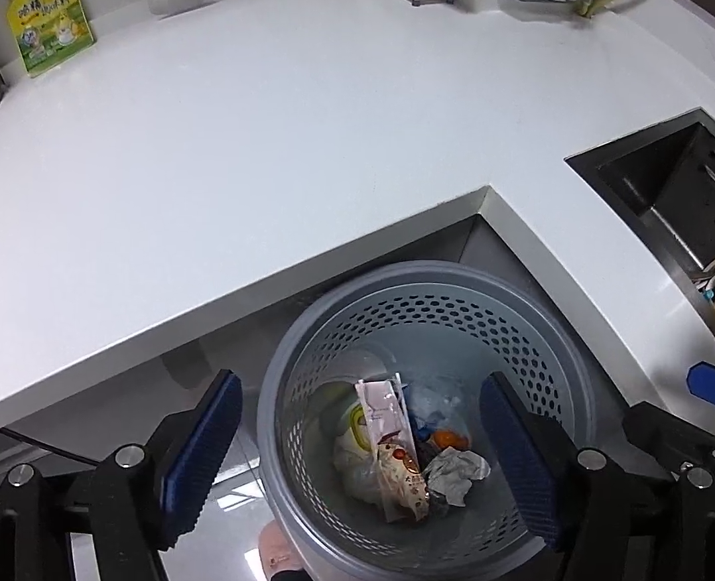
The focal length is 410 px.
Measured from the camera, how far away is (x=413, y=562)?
250 millimetres

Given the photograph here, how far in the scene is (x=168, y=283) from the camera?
252 millimetres

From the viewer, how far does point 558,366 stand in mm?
315

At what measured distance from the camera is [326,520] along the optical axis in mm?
279

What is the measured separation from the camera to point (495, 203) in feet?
1.026

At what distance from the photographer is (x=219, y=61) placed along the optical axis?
402 millimetres

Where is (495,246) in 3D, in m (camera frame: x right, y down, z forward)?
(0.127, -0.040, 0.358)

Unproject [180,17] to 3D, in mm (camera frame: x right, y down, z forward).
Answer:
(-284, -427, 491)

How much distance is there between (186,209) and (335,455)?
1.173ft

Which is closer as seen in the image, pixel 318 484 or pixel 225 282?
pixel 225 282

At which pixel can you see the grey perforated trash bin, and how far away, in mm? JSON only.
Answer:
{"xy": [428, 306], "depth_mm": 380}

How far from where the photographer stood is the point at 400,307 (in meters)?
0.380

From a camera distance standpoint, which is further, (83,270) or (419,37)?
(419,37)

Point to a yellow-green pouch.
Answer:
(47,20)

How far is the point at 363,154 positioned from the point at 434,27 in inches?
11.99

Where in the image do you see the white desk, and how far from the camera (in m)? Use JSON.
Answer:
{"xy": [243, 146], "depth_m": 0.321}

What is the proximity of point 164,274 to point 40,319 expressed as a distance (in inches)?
4.33

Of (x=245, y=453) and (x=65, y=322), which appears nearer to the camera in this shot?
(x=65, y=322)

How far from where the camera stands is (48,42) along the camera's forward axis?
406 millimetres

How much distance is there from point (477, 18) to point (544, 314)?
18.55 inches
